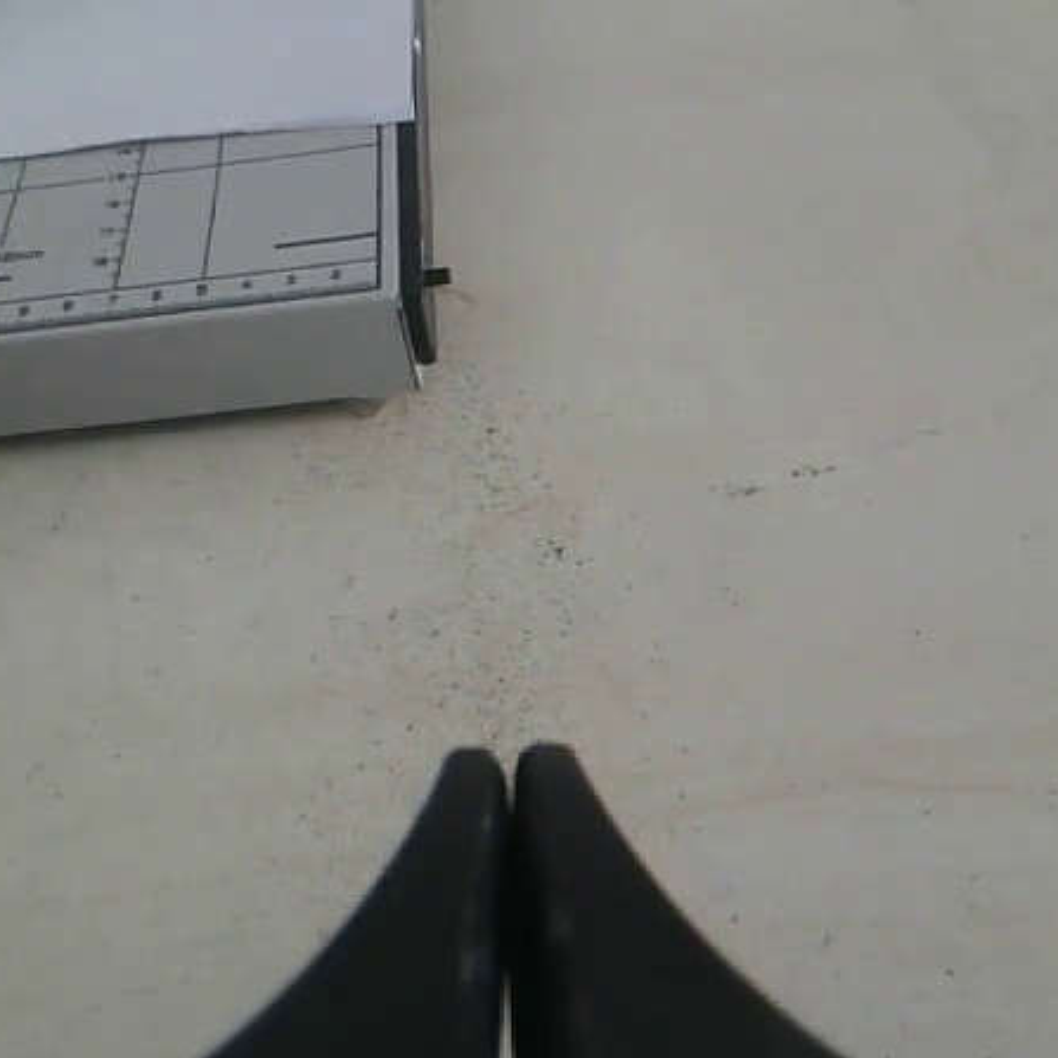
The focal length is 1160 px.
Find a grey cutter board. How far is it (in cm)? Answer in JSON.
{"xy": [143, 282], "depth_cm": 26.2}
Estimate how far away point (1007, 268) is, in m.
0.29
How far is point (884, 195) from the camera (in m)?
0.30
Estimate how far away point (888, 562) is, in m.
0.24
